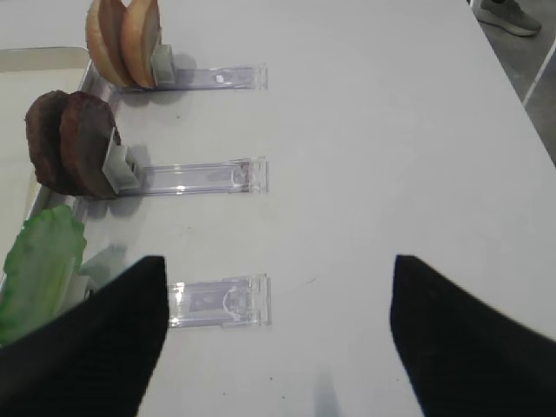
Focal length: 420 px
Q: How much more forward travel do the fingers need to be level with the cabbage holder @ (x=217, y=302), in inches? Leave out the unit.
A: 6.8
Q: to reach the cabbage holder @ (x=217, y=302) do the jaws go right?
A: Nope.
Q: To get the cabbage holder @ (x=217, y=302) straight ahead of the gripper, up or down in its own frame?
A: down
